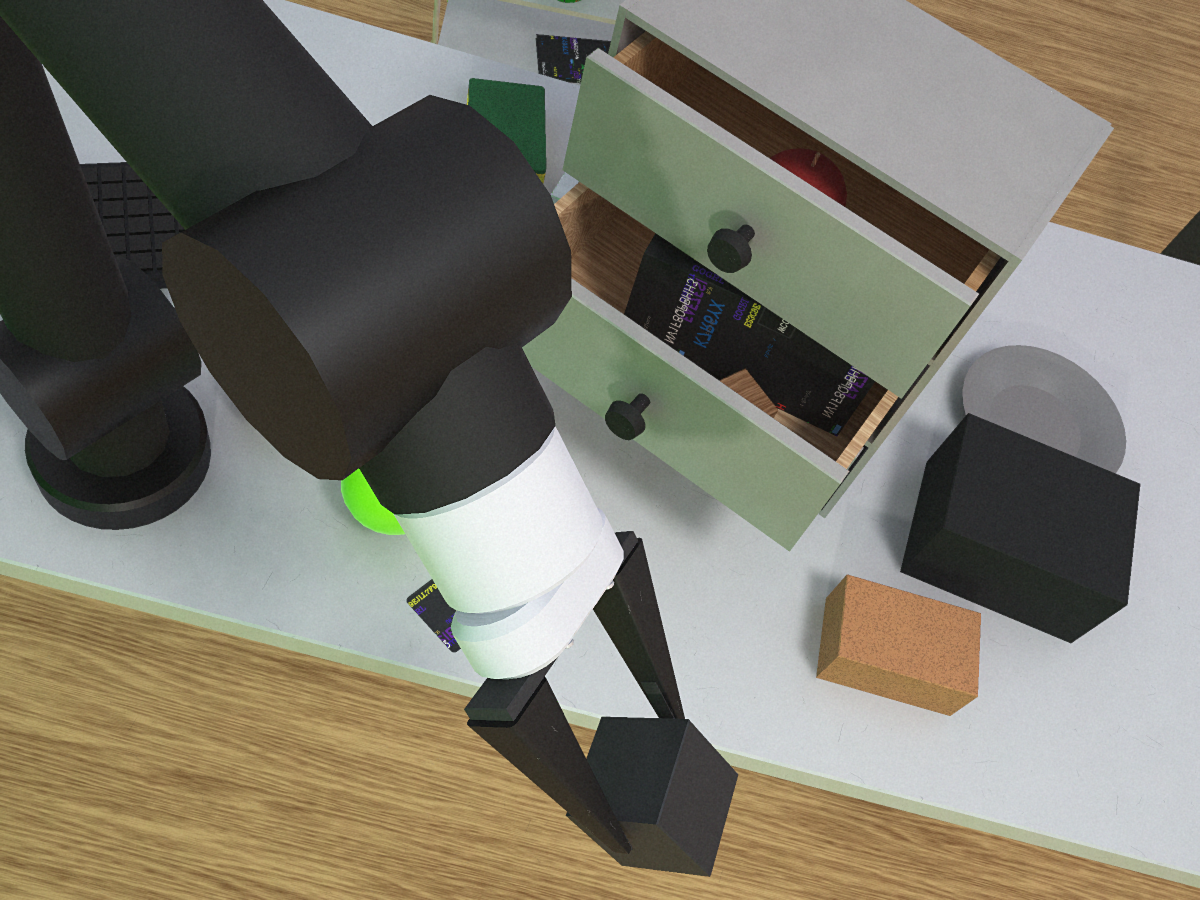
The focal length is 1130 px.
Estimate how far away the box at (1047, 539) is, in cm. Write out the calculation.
Real size: about 16.7 cm
Endpoints: (920, 487), (1130, 573)
Size in pixels = sqrt((1130 - 920)^2 + (573 - 487)^2) = 227 px
Depth = focal length * real size / size in pixels = 1130 * 16.7 / 227 = 83.1 cm
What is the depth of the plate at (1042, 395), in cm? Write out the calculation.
Real size: about 14.5 cm
Endpoints: (970, 367), (1124, 428)
Size in pixels = sqrt((1124 - 970)^2 + (428 - 367)^2) = 166 px
Depth = focal length * real size / size in pixels = 1130 * 14.5 / 166 = 98.7 cm
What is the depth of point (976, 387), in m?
0.99
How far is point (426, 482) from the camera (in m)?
0.37
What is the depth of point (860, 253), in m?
0.65
